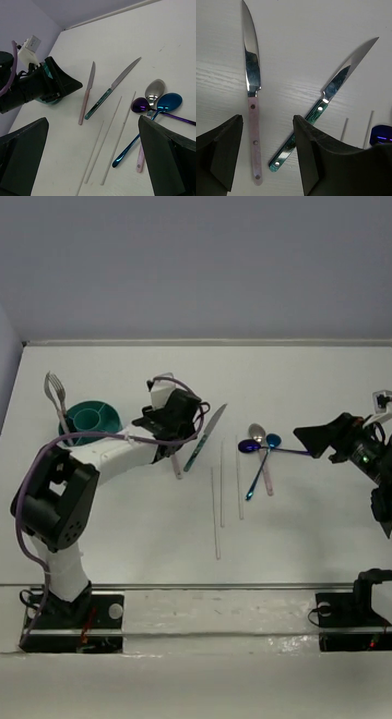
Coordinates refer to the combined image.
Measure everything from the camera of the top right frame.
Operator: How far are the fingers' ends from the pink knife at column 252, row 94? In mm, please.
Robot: 58
